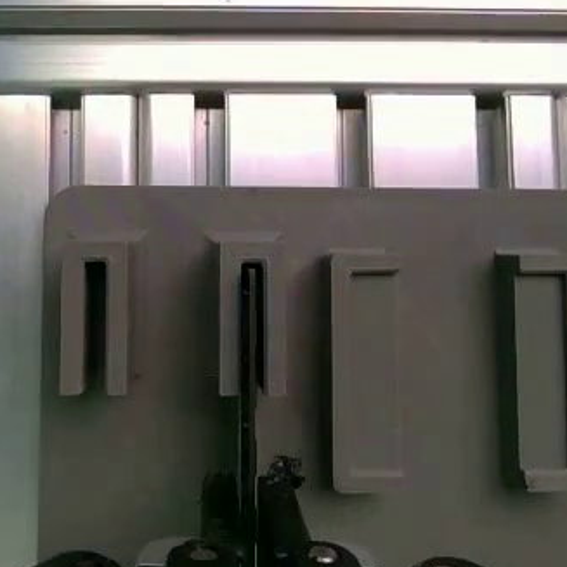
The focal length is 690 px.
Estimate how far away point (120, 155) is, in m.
0.187
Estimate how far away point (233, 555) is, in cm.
11.1
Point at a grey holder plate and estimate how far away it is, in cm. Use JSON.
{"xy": [470, 342], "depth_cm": 18.1}
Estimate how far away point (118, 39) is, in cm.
19.0
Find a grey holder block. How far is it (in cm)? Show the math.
Pixel: (543, 311)
Edges: (541, 252), (549, 491)
Apparent span = sqrt((549 - 541)**2 + (491 - 252)**2) = 239 px
Physical span ~ 5.9 cm
Distance = focal length * physical span / apparent span = 690 * 5.9 / 239 = 17.0 cm
